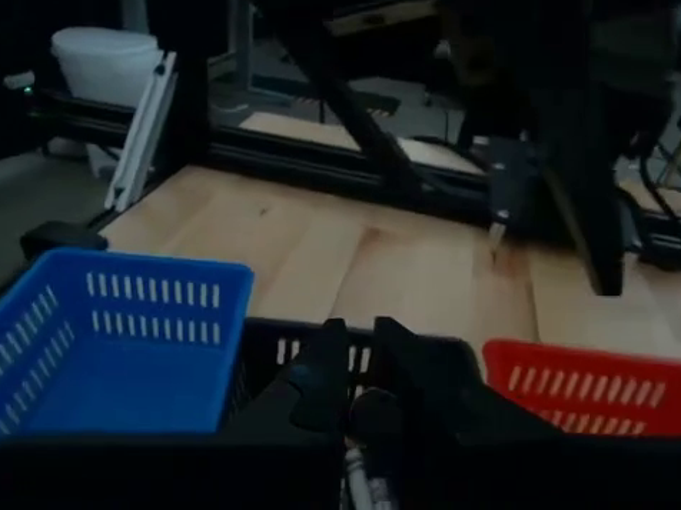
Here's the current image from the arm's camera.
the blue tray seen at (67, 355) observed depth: 24.4cm.
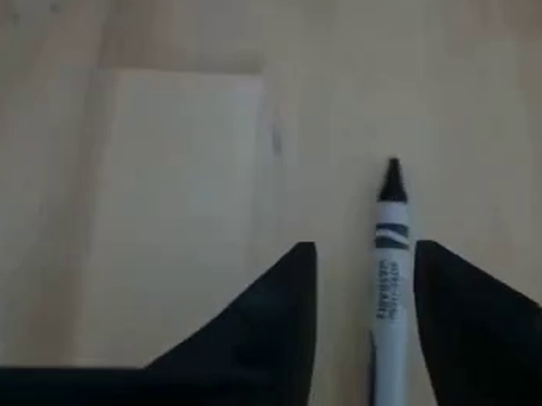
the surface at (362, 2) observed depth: 14.5cm.
